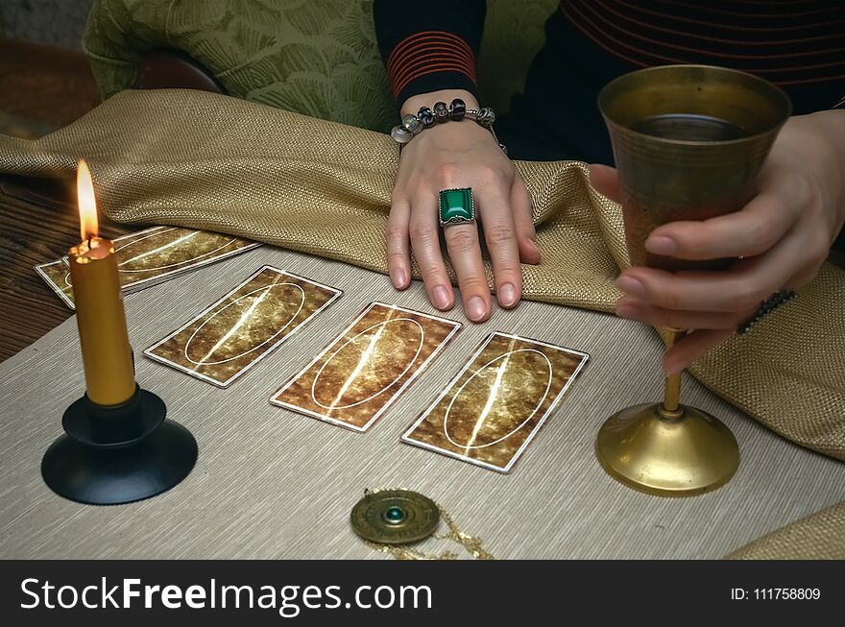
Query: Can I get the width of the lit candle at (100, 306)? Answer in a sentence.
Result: It measures about 19 millimeters.
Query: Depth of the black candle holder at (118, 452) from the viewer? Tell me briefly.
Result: Somewhere near 669 millimeters.
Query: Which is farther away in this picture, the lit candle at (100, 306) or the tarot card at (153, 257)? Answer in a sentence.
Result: The tarot card is the more distant one.
